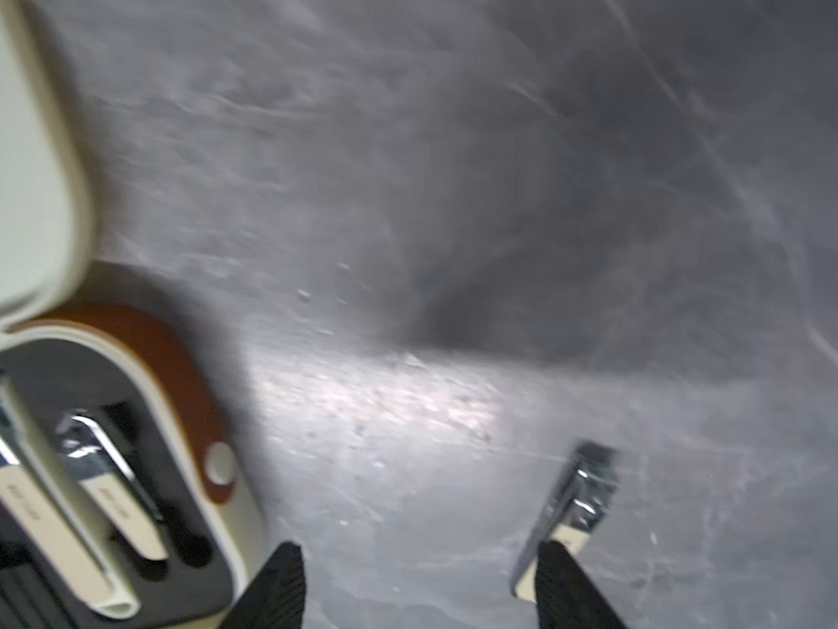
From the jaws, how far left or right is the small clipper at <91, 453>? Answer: 0.092 meters left
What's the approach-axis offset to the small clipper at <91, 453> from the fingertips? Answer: 0.039 meters
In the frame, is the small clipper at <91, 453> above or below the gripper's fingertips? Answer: above
